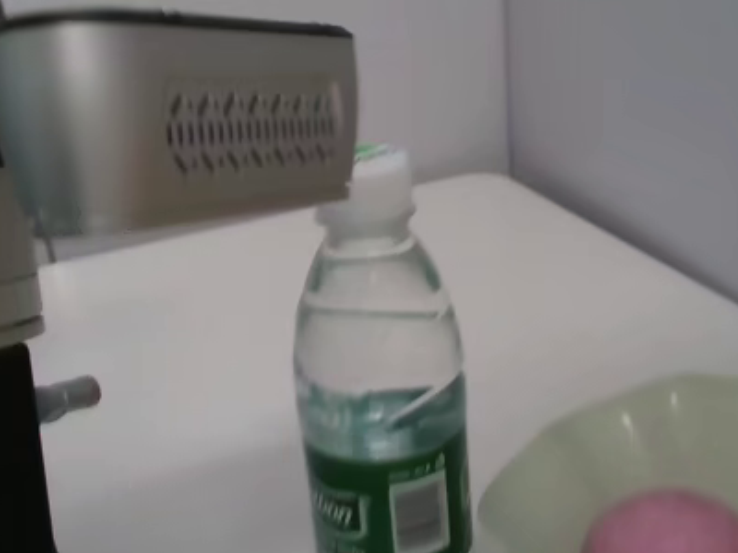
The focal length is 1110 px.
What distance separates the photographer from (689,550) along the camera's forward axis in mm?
361

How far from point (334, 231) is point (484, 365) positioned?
0.26m

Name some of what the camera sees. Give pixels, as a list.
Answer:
- clear water bottle (386, 434)

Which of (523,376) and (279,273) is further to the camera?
(279,273)

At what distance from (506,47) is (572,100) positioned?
0.11 metres

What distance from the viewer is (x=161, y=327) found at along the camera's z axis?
68.7 centimetres

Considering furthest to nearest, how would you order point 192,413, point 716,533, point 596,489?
1. point 192,413
2. point 596,489
3. point 716,533

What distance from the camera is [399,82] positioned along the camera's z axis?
2.825 feet

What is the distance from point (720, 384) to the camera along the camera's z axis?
1.496 ft

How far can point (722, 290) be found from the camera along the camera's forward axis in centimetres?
66.5

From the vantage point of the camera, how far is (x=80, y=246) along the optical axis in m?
0.82

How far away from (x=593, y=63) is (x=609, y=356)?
0.24m

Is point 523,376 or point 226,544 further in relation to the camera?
point 523,376

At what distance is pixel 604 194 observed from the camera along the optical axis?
30.74 inches

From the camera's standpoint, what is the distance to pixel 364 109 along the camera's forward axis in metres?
0.86

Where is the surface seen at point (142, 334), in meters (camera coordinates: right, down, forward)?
(-0.137, 0.035, 0.681)

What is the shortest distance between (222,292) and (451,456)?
1.190 feet

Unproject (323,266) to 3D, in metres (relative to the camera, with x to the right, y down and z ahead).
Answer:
(-0.015, -0.003, 0.377)
